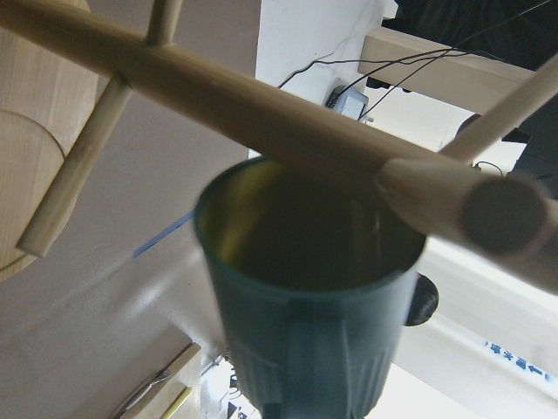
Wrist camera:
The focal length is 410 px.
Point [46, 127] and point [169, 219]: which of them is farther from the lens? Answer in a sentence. Seen from the camera, of point [46, 127] and point [169, 219] the further one is point [169, 219].
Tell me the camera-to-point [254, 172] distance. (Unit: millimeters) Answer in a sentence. Point [254, 172] lies at roughly 163 mm from the camera.
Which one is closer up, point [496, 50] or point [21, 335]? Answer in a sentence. In the comparison between point [496, 50] and point [21, 335], the closer to the camera is point [21, 335].
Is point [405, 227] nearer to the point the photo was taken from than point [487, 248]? No.
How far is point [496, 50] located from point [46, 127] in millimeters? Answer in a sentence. Measured in 3D, the distance from point [496, 50] to point [46, 127] is 1018 mm.
